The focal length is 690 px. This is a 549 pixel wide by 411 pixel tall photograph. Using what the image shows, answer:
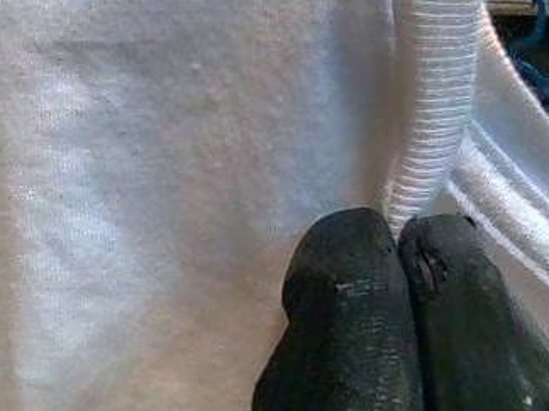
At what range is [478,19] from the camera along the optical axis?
0.089 metres

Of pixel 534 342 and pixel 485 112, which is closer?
pixel 534 342

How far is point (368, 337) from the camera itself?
6.6cm

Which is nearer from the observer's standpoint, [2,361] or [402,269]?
[402,269]

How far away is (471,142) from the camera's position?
0.102 meters

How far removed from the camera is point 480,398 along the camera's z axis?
61mm

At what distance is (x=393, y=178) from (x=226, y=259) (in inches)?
1.26

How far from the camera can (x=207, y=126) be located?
0.108m

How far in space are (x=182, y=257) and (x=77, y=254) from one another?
19mm

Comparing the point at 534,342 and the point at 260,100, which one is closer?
the point at 534,342

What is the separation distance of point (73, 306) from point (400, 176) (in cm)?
6.3

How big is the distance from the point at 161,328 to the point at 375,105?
2.17 inches

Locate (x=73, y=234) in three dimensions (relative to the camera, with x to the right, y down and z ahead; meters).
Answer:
(-0.034, 0.005, 0.121)

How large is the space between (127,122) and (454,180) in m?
0.052

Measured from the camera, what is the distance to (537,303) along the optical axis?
10.8cm

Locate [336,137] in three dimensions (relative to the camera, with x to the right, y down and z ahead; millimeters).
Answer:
(9, -10, 100)

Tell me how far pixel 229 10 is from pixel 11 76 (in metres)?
0.040

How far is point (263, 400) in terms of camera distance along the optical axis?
66 mm

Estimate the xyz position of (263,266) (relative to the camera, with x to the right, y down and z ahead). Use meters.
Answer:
(-0.002, 0.010, 0.111)

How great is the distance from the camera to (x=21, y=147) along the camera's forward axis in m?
0.119

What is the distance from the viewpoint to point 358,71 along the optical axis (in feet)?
0.313
